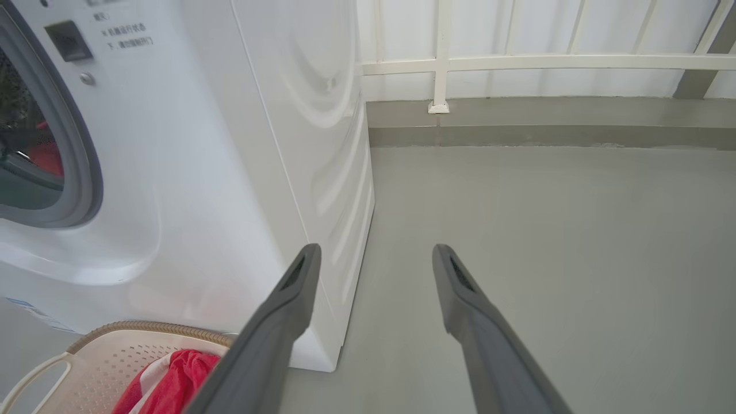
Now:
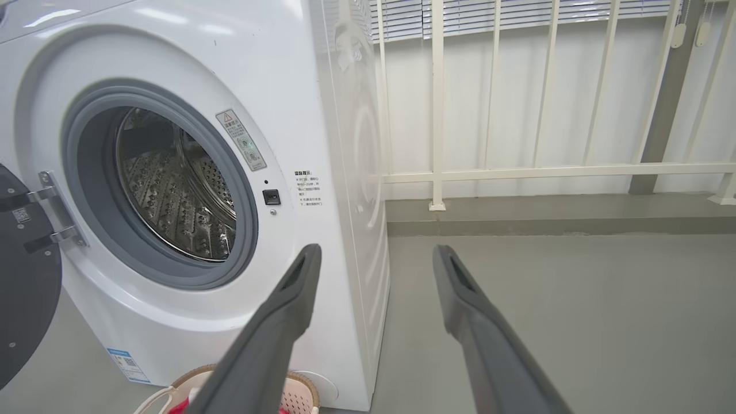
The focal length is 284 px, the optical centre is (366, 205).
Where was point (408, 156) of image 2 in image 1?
[404, 35]
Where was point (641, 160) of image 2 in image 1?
[709, 49]
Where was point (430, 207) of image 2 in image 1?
[430, 108]
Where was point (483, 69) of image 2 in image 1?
out of view
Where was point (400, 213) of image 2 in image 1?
[390, 116]
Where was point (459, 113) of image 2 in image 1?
out of view
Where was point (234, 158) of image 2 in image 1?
out of view
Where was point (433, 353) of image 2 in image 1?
[422, 292]
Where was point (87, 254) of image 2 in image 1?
out of view
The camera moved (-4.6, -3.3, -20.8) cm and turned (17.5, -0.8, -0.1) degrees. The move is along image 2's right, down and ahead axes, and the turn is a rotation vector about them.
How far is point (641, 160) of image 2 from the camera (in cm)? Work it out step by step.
Same point in image 1: (709, 49)
Lens distortion: too large to triangulate
Depth ≈ 105.8 cm
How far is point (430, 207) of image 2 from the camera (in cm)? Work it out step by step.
Same point in image 1: (430, 108)
Lens distortion: small
Corrected for the turn = (430, 108) rotated by (-17.5, 0.8, 0.1) degrees = (431, 198)
Shift in y = 198 − 207 = -9 px, too small to triangulate
Depth ≈ 122.6 cm
